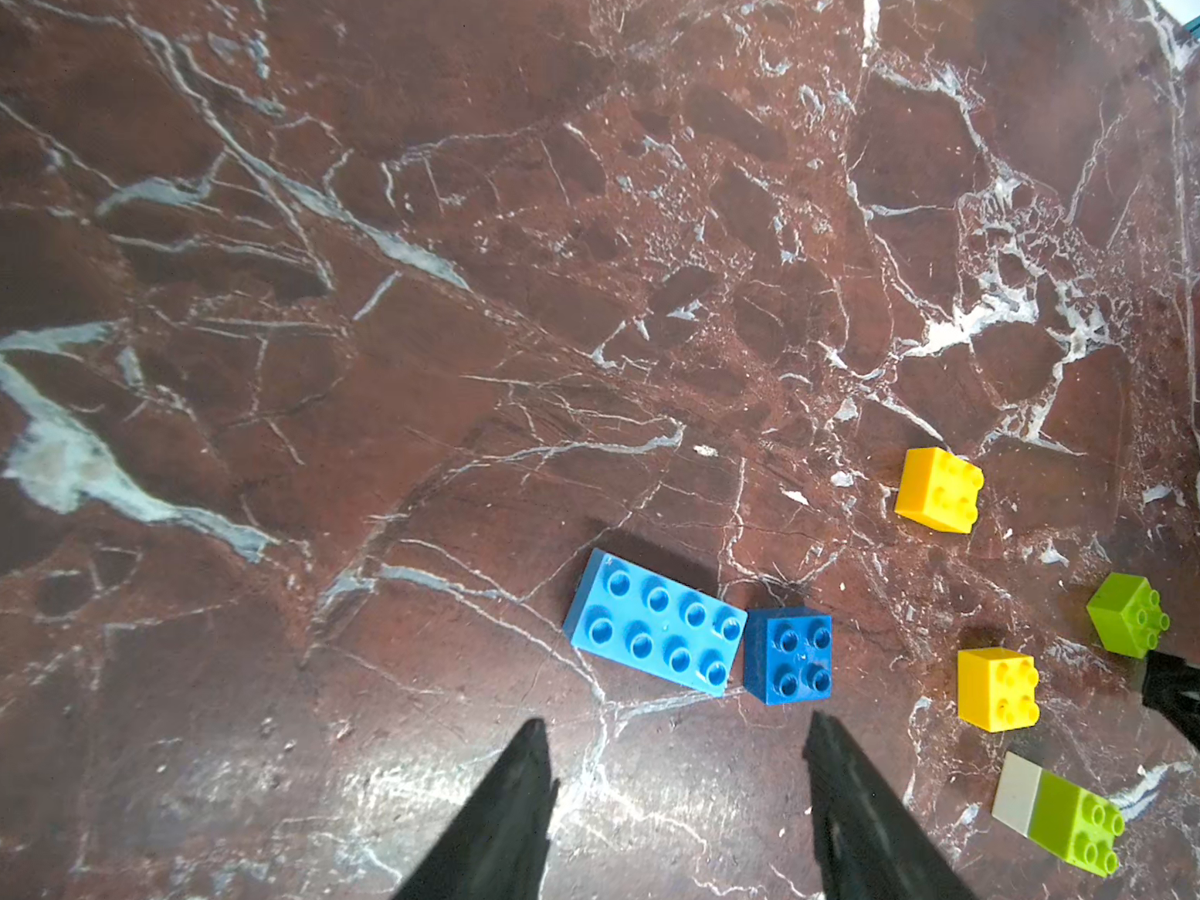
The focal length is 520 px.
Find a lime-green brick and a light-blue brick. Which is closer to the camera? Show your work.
Lime-green brick: pixel (1130, 622), depth ≈ 29.9 cm
Light-blue brick: pixel (642, 618), depth ≈ 18.9 cm
Compare the depths: 18.9 < 29.9
Answer: light-blue brick
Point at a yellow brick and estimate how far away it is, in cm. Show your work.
Location: (997, 673)
Endpoints: (958, 689), (1034, 689)
Span in pixels = 1034 - 958 = 76 px
Real span ≈ 3.7 cm
Distance from the camera = focal length × real span / span in pixels = 520 × 3.7 / 76 = 25.3 cm
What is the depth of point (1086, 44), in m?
0.349
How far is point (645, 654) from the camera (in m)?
0.185
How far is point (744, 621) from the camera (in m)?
0.205
